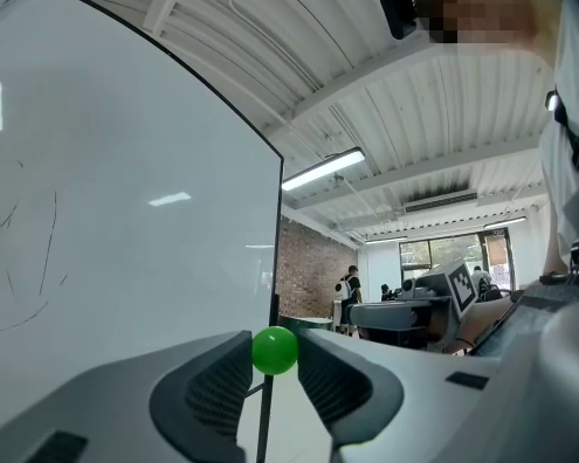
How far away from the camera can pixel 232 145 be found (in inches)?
19.28

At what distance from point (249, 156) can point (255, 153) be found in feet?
0.125

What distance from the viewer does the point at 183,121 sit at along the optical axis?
345mm

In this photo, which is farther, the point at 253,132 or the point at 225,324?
the point at 253,132

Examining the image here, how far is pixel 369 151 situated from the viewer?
227.8 centimetres

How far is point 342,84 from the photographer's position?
1285mm

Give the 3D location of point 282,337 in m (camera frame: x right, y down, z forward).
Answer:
(-0.004, 0.066, 0.100)

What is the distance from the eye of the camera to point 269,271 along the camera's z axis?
58.3 centimetres

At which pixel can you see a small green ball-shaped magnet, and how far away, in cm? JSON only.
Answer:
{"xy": [276, 351], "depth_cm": 9.5}

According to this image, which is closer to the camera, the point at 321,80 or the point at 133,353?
the point at 133,353

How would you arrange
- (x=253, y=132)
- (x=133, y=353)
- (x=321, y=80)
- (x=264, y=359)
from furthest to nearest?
(x=321, y=80)
(x=253, y=132)
(x=133, y=353)
(x=264, y=359)

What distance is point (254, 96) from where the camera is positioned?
52.31 inches

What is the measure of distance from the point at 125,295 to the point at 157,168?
248 millimetres

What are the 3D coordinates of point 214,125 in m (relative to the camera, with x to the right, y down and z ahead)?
(-0.206, -0.302, 0.433)

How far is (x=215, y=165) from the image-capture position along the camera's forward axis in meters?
0.430

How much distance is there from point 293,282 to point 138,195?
327.4 cm

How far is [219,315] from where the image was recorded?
381 mm

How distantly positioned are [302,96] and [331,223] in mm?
3689
